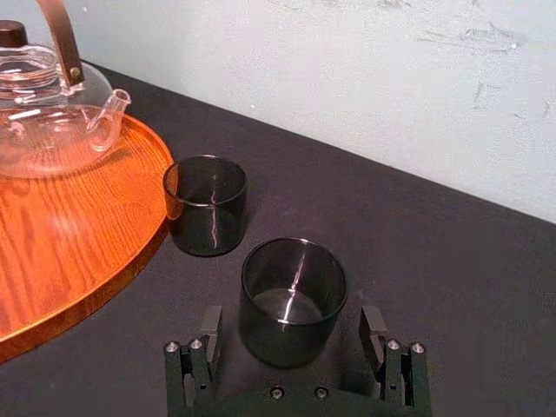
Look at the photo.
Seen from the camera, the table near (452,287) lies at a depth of 29cm.
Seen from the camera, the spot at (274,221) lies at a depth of 32cm.
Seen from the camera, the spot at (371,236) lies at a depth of 32cm.
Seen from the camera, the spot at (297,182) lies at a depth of 37cm.
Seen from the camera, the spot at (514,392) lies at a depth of 22cm.
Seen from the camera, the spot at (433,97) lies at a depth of 36cm.
